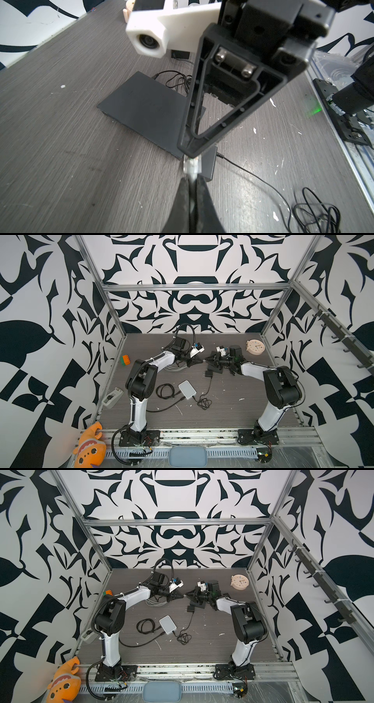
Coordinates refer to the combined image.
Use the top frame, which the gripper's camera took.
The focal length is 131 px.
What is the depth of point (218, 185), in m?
0.209
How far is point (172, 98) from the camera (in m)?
0.252
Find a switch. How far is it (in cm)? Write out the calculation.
Location: (145, 109)
Edges: (138, 133), (167, 87)
Size in the image = √((167 - 138)² + (133 - 87)²) = 54 px
True size ≈ 10.2 cm
Depth = focal length × true size / size in the image = 131 × 10.2 / 54 = 24.7 cm
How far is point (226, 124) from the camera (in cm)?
9.5
